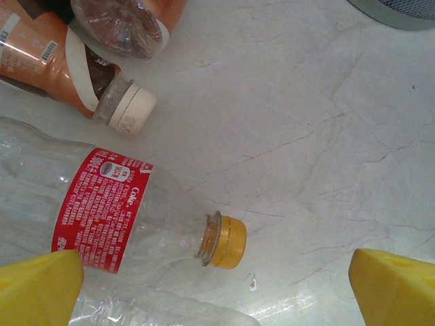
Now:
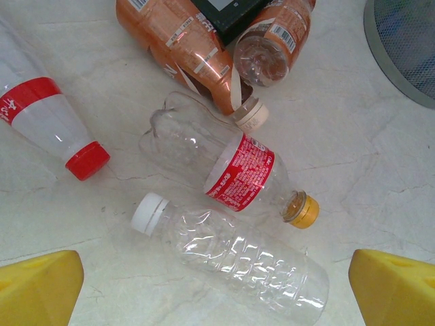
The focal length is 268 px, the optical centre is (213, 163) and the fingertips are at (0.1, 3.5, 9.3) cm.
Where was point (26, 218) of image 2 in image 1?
out of view
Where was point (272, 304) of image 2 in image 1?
out of view
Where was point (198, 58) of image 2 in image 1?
out of view
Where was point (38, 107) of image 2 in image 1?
out of view
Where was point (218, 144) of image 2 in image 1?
[34, 197]
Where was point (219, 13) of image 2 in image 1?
out of view
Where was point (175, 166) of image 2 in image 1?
out of view
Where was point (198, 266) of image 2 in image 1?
out of view
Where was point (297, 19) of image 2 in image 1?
out of view
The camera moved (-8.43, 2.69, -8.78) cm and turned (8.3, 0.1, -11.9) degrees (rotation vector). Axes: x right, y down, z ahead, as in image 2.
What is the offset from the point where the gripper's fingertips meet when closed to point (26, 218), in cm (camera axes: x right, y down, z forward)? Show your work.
Same point in image 1: out of view, so can't triangulate
Depth ~ 20.2 cm
Right of the camera ~ -14.3 cm
Down from the camera ~ 4.2 cm
From the fingertips = (right, down, depth) - fingertips = (-14.3, 4.2, 20.2) - (0.1, 3.5, 9.3) = (-14.4, 0.7, 10.9) cm
Between the fingers? no
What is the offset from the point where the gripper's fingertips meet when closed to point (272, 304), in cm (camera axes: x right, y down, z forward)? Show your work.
Same point in image 1: out of view, so can't triangulate
Depth ~ 19.3 cm
Right of the camera ~ 4.3 cm
Down from the camera ~ 10.3 cm
From the fingertips = (right, down, depth) - fingertips = (4.3, 10.3, 19.3) - (0.1, 3.5, 9.3) = (4.2, 6.8, 10.0) cm
Between the fingers? no
